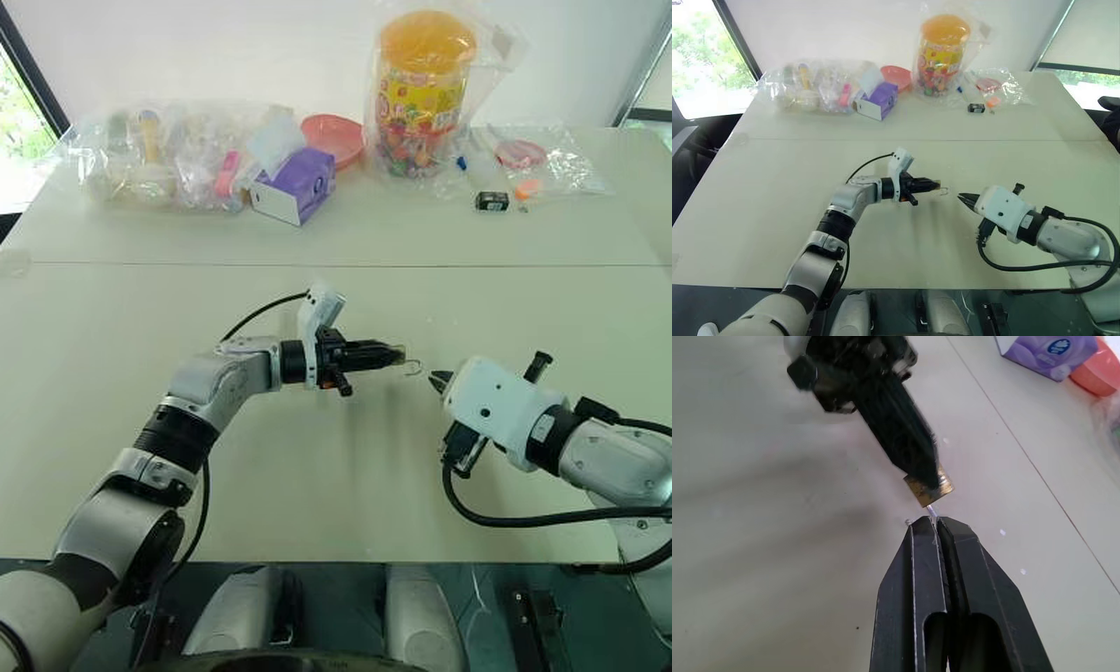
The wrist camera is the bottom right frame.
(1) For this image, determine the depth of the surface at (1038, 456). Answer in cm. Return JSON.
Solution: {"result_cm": 34.3}
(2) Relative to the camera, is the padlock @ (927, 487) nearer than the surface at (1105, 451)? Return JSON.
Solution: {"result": true}
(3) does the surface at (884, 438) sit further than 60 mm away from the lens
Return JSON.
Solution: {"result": true}
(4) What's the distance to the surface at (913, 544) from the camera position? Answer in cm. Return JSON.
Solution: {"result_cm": 7.5}
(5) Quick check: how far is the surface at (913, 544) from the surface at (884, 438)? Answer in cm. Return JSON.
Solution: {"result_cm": 8.9}
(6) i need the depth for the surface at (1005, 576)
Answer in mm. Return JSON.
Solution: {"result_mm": 67}
